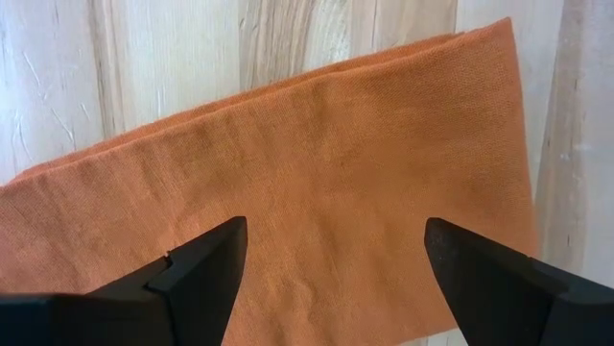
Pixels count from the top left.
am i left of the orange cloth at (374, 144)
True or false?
True
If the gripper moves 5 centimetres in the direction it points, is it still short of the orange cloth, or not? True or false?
False
